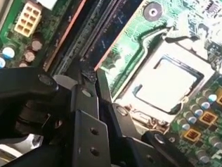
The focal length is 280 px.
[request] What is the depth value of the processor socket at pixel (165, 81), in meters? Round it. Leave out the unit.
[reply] 0.20
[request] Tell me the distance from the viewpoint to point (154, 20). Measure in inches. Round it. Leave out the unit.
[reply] 7
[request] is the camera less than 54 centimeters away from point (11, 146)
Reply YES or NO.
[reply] YES
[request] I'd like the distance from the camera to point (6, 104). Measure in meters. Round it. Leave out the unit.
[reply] 0.09
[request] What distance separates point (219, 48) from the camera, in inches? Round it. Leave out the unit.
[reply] 8
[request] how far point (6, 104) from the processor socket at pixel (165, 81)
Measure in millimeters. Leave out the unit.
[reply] 132
